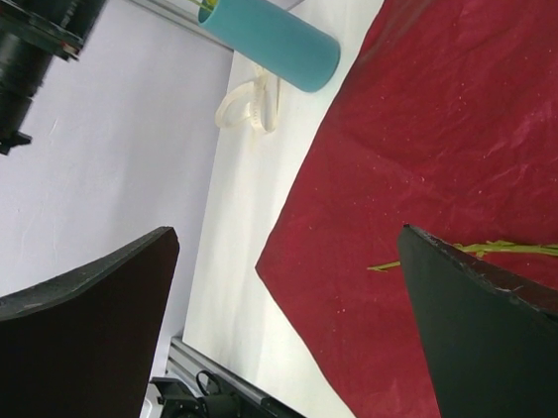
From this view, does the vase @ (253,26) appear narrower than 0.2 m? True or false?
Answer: True.
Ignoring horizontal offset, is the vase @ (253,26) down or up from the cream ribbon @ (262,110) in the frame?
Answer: Up.
